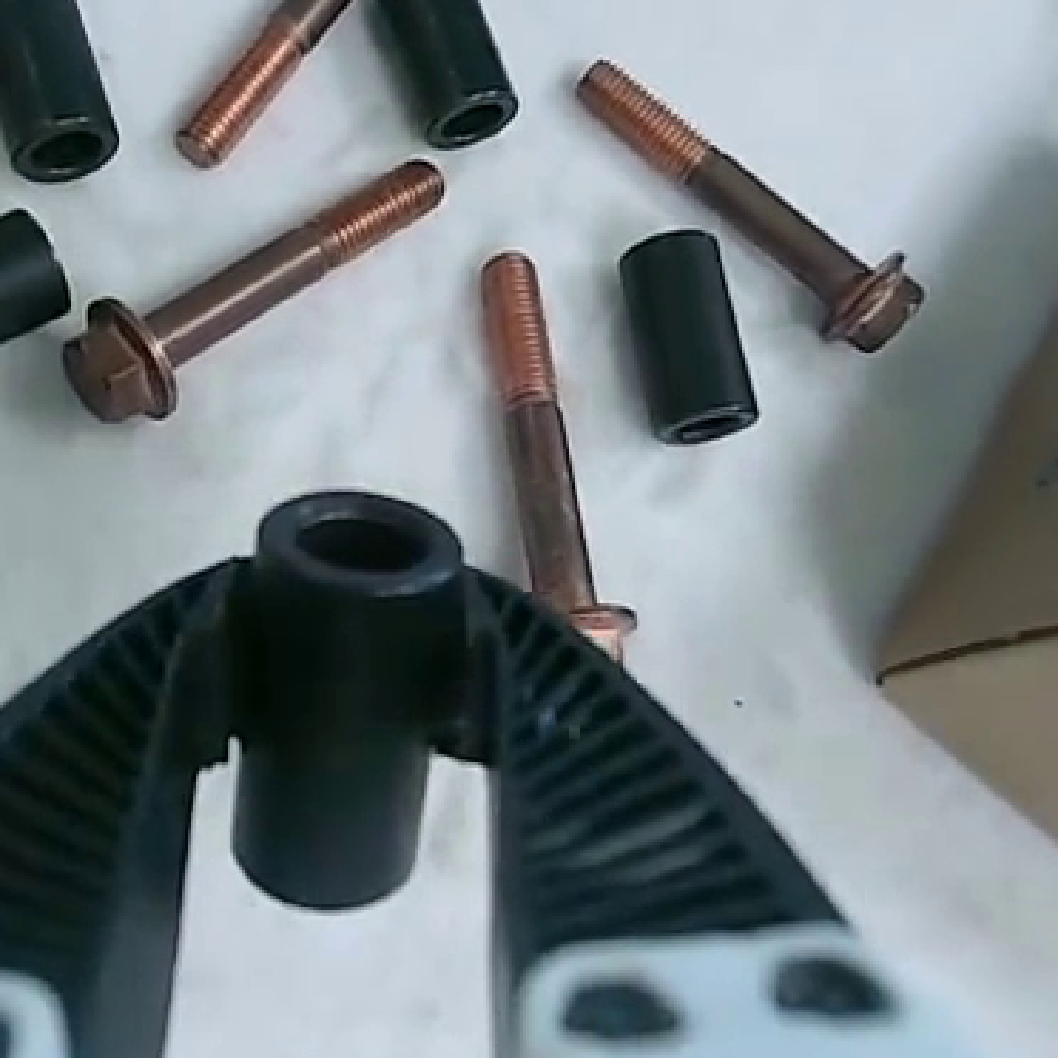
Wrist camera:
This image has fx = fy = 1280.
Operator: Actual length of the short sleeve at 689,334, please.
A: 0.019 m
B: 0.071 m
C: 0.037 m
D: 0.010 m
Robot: C
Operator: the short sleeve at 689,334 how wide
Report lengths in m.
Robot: 0.018 m
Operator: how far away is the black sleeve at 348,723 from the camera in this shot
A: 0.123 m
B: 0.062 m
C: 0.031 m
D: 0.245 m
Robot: A
